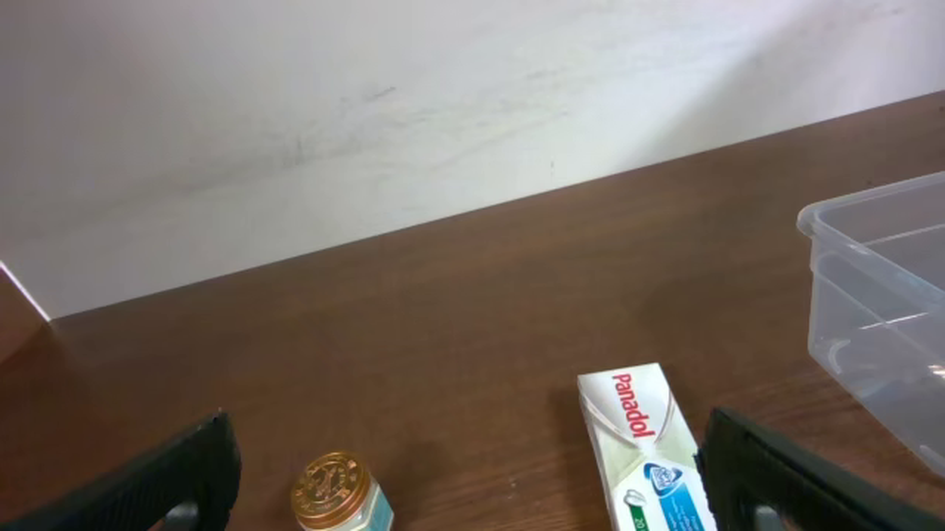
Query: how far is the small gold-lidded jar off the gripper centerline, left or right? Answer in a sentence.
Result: For the fingers to line up with the small gold-lidded jar, the hand should shift 6.4 centimeters to the left.
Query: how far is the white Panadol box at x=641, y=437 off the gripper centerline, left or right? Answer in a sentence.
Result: For the fingers to line up with the white Panadol box, the hand should shift 8.8 centimeters to the right.
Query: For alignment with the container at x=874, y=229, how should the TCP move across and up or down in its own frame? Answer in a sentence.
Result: The in-plane displacement from the gripper axis to the container at x=874, y=229 amounts to 23.4 centimeters to the right and 3.0 centimeters down.
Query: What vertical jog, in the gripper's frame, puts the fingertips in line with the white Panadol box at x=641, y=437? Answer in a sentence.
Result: The up/down move of the end effector in its own frame that lines it up with the white Panadol box at x=641, y=437 is 11.8 centimeters down.
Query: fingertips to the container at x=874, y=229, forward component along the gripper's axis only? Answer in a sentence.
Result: In the pointing direction, the distance still to close between the jaws and the container at x=874, y=229 is 18.8 centimeters.
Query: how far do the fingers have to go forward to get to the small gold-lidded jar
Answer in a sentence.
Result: To be level with the small gold-lidded jar, the gripper must still advance 8.6 centimeters.
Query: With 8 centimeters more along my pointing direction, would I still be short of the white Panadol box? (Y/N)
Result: Y
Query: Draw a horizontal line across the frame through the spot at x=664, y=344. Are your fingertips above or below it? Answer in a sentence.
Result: The fingertips appear below the spot at x=664, y=344 in the frame.
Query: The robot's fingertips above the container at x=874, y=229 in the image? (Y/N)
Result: N.
